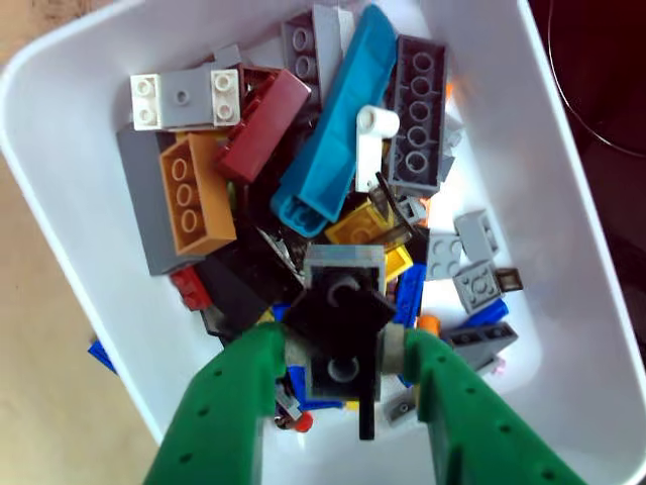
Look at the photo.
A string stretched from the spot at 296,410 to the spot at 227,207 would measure 8 cm.
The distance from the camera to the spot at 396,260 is 12 cm.
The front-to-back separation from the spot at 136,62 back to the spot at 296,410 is 3 cm.
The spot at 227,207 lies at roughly 11 cm from the camera.
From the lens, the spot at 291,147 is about 11 cm away.
